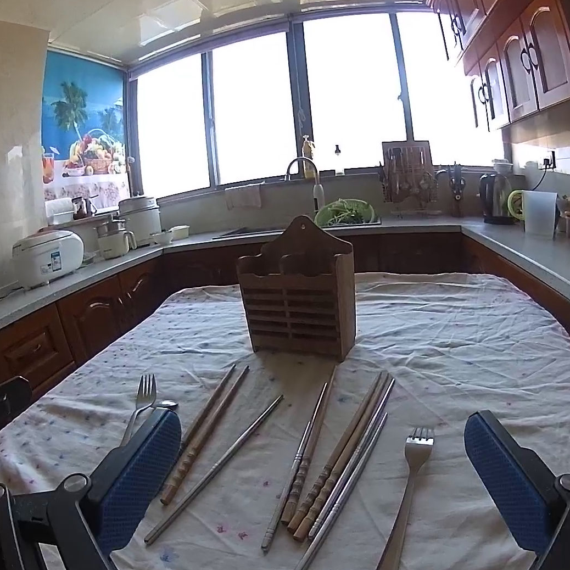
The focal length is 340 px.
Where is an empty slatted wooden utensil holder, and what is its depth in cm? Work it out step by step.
Location: (297, 304)
Opposite edges: (294, 218), (297, 353)
Size in the image = √((297 - 294)² + (353 - 218)²) = 135 px
Physical size ≈ 18.9 cm
Distance = focal length × physical size / size in the image = 340 × 18.9 / 135 = 47.6 cm
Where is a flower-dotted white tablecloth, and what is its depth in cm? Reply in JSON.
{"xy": [507, 375], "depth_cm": 34.8}
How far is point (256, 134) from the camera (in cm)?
199.2
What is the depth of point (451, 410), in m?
0.31
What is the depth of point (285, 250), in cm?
47.9
